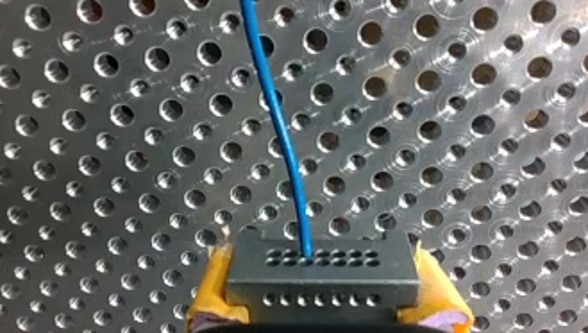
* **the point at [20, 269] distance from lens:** 0.26 metres
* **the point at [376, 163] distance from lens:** 0.22 metres
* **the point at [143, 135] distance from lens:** 0.22 metres
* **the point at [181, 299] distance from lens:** 0.26 metres
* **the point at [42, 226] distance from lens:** 0.24 metres
